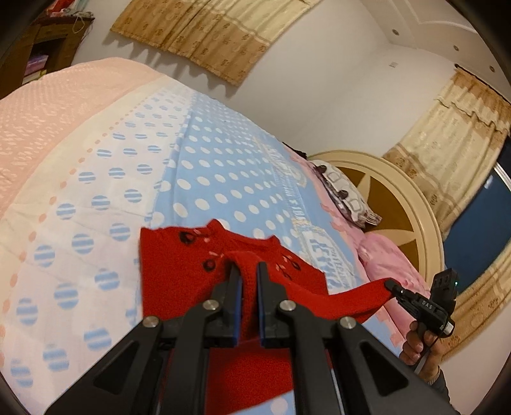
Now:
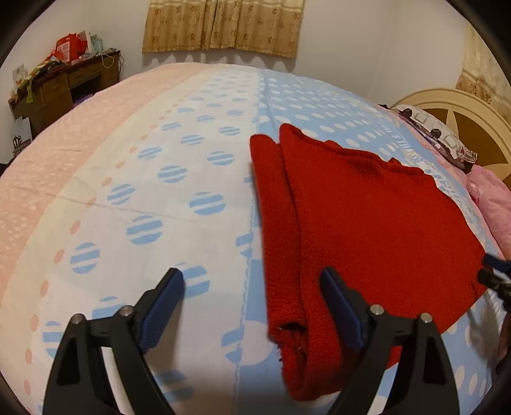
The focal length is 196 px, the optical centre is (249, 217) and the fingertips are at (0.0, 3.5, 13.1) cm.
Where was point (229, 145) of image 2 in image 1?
[129, 216]
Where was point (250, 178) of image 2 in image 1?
[138, 261]
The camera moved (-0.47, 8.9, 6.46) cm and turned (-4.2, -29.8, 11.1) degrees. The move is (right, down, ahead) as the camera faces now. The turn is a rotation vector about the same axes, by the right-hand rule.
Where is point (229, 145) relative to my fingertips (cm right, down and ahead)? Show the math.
Match in image 1: (129, 216)
Lens distortion: too large to triangulate
Depth by eye ≈ 23.3 cm
Right of the camera ≈ -2.5 cm
Down from the camera ≈ -9.1 cm
Offset = (right, down, depth) − fingertips = (-2.5, -9.1, 23.3) − (0.0, 3.5, 13.1) = (-2.5, -12.6, 10.2) cm
Between the fingers? no
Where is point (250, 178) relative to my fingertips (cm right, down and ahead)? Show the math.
Match in image 1: (138, 261)
Lens distortion: too large to triangulate
Depth by eye ≈ 19.5 cm
Right of the camera = (x − centre x) × depth / focal length = (250 − 249) × 19.5 / 196 = 0.1 cm
Down from the camera = (y − centre y) × depth / focal length = (178 − 217) × 19.5 / 196 = -3.9 cm
Offset = (right, down, depth) − fingertips = (0.1, -3.9, 19.5) − (0.0, 3.5, 13.1) = (0.1, -7.4, 6.4) cm
Between the fingers? no
